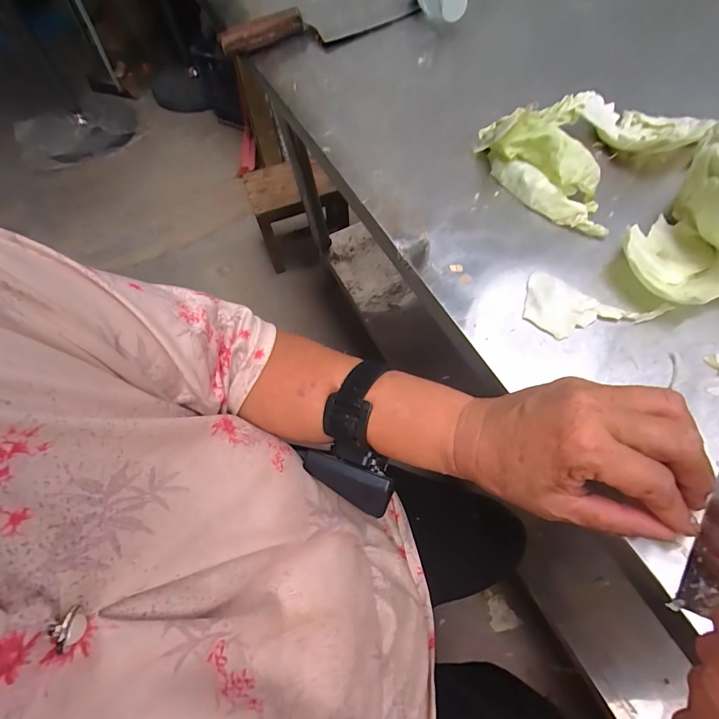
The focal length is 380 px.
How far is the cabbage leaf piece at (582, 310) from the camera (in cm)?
29.4
